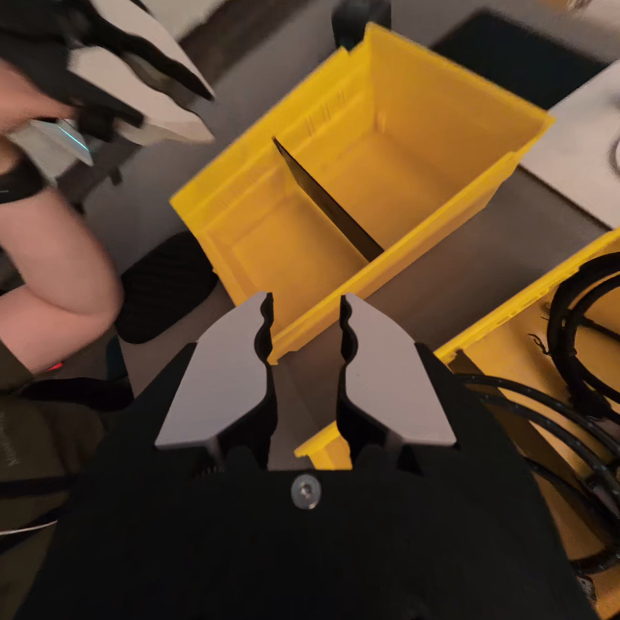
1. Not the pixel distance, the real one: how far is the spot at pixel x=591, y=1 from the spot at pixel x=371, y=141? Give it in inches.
They're about 8.4 inches apart.
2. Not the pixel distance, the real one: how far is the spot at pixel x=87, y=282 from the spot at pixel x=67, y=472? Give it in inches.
They're about 9.1 inches apart.
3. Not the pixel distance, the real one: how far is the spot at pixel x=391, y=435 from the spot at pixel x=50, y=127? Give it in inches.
They're about 108.3 inches apart.
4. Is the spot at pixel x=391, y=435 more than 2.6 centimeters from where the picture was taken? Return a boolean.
true
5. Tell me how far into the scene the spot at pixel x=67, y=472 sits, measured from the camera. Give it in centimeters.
That's 31.4 centimeters.
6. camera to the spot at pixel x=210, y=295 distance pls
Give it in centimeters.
It's about 36.7 centimeters away.
